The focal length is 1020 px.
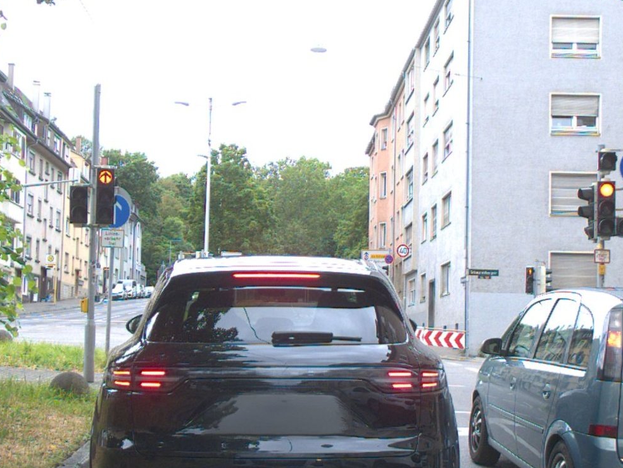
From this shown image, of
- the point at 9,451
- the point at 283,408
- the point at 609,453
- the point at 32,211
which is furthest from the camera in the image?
the point at 32,211

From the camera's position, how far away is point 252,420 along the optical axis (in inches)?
189

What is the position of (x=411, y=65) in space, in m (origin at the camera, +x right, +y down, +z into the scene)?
(5.21, -8.33, 53.71)

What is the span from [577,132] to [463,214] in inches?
194

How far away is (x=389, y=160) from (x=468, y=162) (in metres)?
27.7

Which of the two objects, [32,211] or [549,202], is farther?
[32,211]

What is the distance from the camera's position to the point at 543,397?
734 cm

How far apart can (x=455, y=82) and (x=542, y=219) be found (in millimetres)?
7374

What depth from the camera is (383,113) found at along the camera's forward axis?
6530 centimetres

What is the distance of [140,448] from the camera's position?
4.82 meters

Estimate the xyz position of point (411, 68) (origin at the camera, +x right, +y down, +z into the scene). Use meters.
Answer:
(5.23, -8.22, 53.95)

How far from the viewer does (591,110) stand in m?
37.0

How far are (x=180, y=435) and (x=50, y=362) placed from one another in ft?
43.7

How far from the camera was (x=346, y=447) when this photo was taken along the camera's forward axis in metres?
4.85

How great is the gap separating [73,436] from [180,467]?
4.78 meters

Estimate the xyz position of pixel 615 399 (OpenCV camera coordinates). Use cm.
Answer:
(186, 97, 628)

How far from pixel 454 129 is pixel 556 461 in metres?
34.4

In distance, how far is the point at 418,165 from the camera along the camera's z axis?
167ft

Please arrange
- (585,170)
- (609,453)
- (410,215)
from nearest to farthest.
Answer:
(609,453), (585,170), (410,215)

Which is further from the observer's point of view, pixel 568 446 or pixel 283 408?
pixel 568 446

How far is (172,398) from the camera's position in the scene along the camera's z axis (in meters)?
4.84

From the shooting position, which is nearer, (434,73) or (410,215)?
(434,73)

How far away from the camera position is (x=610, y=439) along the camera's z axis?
6225 millimetres
